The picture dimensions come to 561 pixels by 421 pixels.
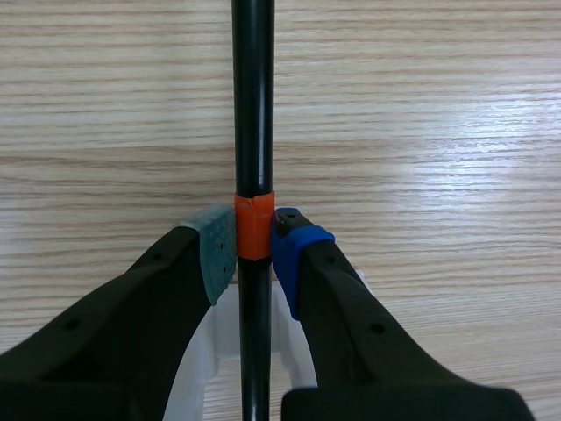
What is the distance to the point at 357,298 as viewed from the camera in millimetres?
72

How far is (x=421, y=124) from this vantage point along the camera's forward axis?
0.497 ft

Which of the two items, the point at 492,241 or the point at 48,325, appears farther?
the point at 492,241

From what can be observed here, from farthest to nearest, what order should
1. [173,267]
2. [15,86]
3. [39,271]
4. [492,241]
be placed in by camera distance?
[492,241]
[39,271]
[15,86]
[173,267]

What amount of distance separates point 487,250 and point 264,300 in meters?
0.129

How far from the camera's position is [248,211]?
11.4cm

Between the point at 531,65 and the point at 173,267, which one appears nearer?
the point at 173,267

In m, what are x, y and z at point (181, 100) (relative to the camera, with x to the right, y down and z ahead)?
(-0.042, -0.043, 0.137)

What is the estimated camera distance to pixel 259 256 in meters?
0.119

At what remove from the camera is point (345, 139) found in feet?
0.493

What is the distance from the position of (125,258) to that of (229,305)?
5.3 cm

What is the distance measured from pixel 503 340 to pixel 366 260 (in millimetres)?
112

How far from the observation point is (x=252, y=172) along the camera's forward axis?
111mm

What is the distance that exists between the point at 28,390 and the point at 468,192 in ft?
0.580

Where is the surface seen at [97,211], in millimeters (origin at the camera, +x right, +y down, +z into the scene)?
(-83, 1, 149)

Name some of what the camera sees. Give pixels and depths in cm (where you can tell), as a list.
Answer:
- white stand [220,352]: 16.2 cm
- orange band [252,226]

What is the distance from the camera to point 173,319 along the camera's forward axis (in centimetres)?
8.6

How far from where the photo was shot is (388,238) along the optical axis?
171 mm
